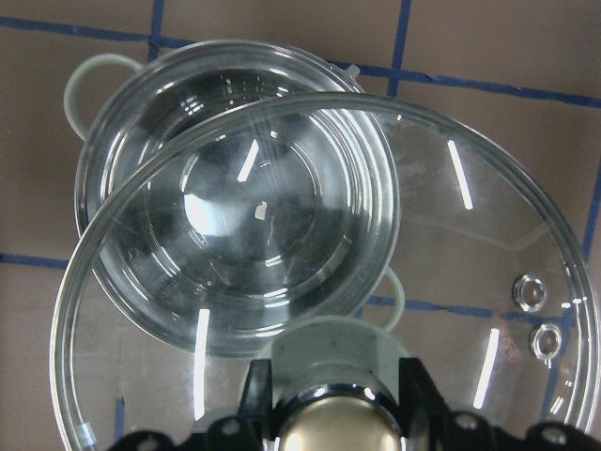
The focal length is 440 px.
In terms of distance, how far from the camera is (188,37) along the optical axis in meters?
0.430

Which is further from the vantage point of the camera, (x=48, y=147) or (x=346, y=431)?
(x=48, y=147)

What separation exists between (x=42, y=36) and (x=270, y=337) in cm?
36.7

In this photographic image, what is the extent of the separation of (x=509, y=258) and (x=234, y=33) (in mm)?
358

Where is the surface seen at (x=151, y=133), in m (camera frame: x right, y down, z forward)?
(-0.119, -0.072, 0.344)

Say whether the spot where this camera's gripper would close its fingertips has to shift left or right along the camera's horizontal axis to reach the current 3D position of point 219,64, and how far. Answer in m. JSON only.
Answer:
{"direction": "left", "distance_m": 0.071}

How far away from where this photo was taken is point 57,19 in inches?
16.68

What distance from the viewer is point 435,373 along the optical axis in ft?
1.548

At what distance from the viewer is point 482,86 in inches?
17.42

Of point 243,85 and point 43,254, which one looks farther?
point 43,254

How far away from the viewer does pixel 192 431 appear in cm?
11.2

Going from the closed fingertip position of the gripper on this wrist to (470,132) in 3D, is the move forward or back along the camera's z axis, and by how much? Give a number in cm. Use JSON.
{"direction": "forward", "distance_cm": 2.7}

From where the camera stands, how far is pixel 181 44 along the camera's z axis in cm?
43.1

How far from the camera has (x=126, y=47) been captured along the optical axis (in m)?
0.429

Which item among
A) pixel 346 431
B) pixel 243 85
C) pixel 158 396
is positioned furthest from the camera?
pixel 158 396

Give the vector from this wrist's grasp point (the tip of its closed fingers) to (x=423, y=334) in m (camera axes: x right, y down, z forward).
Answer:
(0.121, 0.061, 0.317)

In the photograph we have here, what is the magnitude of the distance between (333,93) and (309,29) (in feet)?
0.933

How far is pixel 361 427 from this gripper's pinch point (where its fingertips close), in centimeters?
3.1

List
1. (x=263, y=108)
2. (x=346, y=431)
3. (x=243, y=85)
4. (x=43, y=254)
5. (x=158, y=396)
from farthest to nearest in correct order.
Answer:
(x=43, y=254) → (x=158, y=396) → (x=243, y=85) → (x=263, y=108) → (x=346, y=431)

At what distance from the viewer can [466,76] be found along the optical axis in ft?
1.445

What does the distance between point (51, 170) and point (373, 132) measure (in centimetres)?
33.7

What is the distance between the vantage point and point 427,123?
0.612ft

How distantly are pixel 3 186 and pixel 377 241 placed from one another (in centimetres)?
38.3

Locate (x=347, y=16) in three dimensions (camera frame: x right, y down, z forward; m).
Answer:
(0.045, -0.206, 0.431)

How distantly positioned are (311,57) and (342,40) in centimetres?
14.0

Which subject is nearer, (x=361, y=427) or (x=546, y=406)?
(x=361, y=427)

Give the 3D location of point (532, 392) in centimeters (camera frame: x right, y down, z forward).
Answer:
(24.6, 17.8, 46.5)
